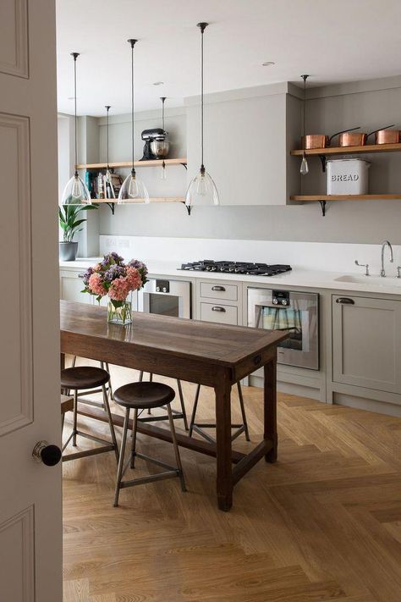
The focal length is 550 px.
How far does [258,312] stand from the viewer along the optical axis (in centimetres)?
471

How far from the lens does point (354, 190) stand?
4.60 m

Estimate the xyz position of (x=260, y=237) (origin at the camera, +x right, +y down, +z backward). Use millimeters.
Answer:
(597, -626, -5422)

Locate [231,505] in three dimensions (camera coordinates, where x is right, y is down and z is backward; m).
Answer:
(0.16, 1.09, -2.91)

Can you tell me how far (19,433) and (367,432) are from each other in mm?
3191

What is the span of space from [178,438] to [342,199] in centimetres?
248

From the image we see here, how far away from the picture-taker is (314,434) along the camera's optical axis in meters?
3.87

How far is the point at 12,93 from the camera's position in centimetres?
116

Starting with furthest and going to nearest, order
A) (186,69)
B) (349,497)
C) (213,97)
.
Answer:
(213,97) > (186,69) > (349,497)

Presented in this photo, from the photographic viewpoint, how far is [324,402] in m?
4.52

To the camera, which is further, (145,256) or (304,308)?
(145,256)

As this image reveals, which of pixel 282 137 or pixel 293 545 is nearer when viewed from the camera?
pixel 293 545

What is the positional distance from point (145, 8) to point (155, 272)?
2560 millimetres

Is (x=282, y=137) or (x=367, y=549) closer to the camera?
(x=367, y=549)

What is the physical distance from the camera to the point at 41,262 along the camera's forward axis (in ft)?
4.22

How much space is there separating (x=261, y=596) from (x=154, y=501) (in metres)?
0.90

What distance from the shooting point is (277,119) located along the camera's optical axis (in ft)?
15.7

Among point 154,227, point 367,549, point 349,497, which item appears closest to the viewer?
point 367,549

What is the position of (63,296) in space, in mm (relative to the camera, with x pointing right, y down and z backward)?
(-1525, -47, -6137)

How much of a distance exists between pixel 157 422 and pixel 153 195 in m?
2.94

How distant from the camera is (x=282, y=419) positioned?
4.15 m

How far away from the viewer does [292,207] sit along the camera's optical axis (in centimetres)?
521

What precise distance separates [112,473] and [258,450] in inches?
35.0
